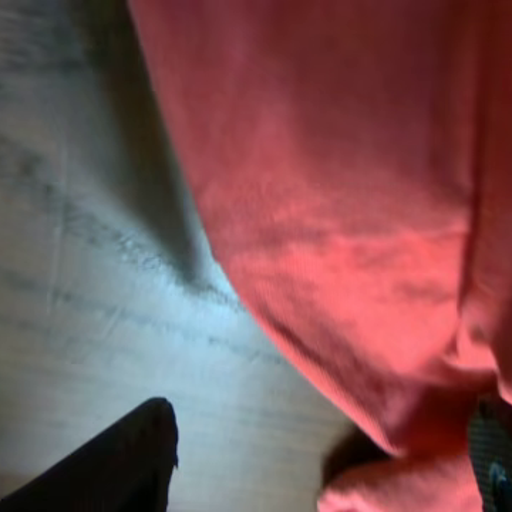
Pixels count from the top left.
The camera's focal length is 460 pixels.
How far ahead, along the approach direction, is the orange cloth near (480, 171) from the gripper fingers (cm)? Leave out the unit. 2.2
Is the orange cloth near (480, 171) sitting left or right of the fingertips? right
